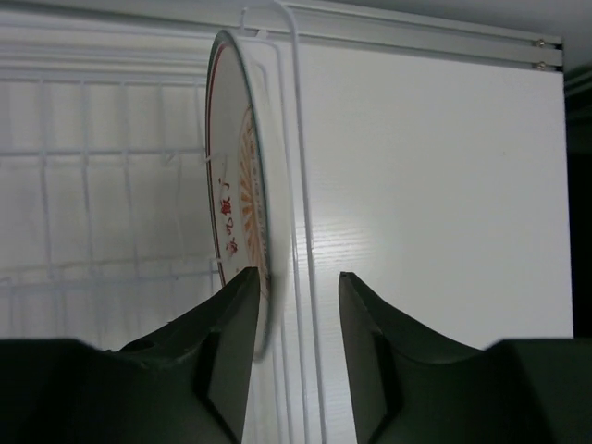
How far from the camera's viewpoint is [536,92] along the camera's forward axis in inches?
17.92

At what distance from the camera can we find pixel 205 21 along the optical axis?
345 mm

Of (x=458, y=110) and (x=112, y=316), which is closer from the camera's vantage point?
(x=112, y=316)

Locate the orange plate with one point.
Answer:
[233,185]

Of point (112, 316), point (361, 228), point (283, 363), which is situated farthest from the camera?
point (361, 228)

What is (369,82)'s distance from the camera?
39.2 centimetres

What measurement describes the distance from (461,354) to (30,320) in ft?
1.144

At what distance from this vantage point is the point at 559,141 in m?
0.463

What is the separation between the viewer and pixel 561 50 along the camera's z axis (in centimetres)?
49.3

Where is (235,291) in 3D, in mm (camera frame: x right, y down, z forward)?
(-21, 20, 113)

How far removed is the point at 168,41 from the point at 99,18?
2.36 inches

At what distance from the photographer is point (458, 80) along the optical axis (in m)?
0.423

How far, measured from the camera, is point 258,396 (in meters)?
0.349

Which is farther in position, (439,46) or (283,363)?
(439,46)

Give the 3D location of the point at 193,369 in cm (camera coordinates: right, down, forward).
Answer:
(-1.8, 2.4, 6.0)

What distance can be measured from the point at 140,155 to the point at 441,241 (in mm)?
325

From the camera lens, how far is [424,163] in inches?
16.02

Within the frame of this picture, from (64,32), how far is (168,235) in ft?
0.644
